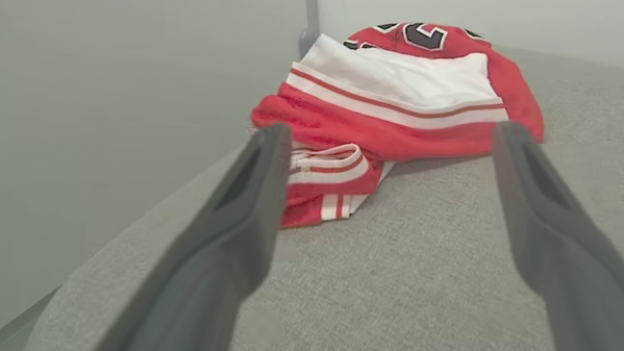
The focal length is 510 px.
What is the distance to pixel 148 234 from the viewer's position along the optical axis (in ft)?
1.243

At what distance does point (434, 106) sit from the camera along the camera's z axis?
34.3 cm

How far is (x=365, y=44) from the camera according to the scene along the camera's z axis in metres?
0.420

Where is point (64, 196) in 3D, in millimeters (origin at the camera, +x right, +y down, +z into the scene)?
(-319, 23, 734)

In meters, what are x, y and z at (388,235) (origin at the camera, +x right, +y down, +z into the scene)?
(0.046, 0.037, 0.314)

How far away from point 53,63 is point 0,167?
134 millimetres

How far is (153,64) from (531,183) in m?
0.744

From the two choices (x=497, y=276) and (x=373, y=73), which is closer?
(x=497, y=276)

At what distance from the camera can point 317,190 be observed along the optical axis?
1.062 feet

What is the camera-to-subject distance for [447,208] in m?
0.323

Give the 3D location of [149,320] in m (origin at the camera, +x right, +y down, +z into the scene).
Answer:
(-0.020, 0.018, 0.072)

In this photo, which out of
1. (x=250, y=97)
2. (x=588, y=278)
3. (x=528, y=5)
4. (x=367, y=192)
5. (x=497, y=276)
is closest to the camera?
(x=588, y=278)

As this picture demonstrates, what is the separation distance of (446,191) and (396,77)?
9.2 cm

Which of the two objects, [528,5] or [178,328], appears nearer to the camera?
[178,328]

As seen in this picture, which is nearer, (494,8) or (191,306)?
(191,306)

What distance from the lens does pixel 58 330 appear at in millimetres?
317

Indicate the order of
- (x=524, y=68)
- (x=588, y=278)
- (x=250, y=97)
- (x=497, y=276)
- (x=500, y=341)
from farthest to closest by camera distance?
(x=250, y=97) → (x=524, y=68) → (x=497, y=276) → (x=500, y=341) → (x=588, y=278)

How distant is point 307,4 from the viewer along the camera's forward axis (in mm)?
954

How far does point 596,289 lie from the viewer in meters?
0.062

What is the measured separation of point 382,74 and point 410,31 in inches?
3.01

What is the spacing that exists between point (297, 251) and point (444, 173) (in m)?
0.114

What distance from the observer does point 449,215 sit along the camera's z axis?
318 mm

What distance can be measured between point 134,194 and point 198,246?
78.1cm
